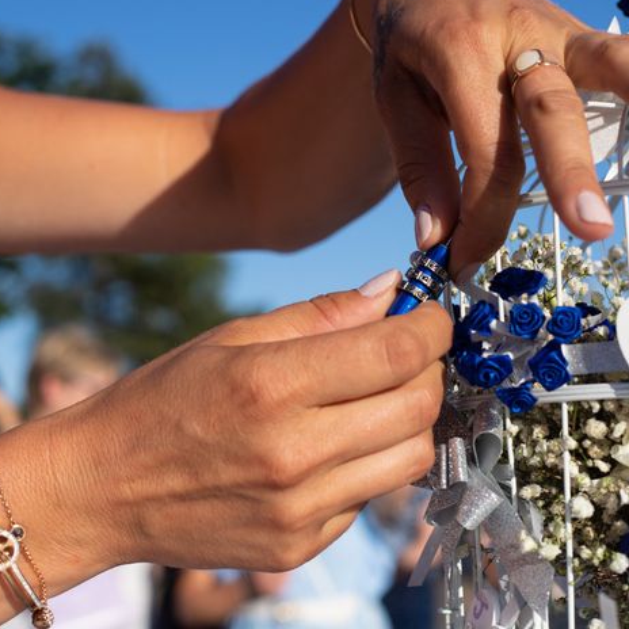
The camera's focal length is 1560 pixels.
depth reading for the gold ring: 68 cm
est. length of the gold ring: 2 cm
